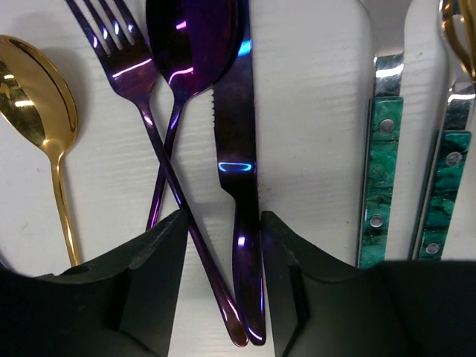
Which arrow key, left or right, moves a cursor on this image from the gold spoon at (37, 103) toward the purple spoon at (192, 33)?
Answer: right
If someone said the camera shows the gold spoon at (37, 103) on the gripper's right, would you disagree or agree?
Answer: disagree
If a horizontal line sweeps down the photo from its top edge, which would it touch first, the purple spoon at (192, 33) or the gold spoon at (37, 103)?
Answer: the purple spoon
